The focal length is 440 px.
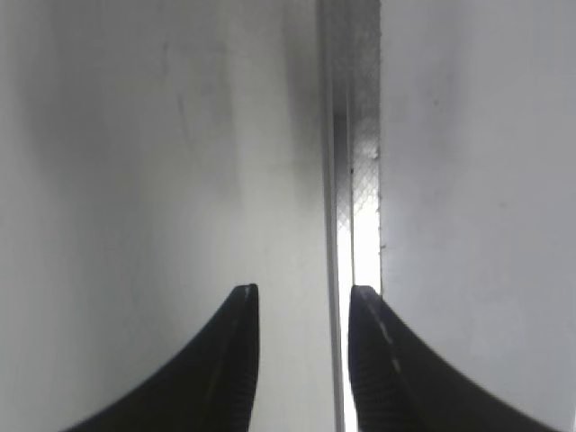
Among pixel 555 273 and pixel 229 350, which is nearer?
pixel 229 350

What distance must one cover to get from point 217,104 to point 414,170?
2.87 inches

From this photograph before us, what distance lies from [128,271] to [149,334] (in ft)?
0.091

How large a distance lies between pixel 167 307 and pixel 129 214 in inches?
1.55

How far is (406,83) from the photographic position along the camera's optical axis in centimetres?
15.0

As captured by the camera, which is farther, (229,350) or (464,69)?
(464,69)

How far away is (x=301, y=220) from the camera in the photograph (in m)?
0.164

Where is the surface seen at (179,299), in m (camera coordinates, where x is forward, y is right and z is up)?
(0.172, -0.042, -0.038)

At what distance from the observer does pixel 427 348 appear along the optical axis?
0.086 meters

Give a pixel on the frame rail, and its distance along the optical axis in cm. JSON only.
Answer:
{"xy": [353, 136], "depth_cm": 15.5}

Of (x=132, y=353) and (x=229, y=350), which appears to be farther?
(x=132, y=353)

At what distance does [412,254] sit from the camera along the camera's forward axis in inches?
6.56

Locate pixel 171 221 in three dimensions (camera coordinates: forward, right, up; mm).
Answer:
(164, -43, -8)

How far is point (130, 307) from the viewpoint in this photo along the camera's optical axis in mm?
173

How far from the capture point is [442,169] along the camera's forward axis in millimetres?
158

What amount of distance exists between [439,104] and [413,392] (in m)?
0.107

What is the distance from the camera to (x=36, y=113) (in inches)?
5.96

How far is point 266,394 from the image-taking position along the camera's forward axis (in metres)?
0.184
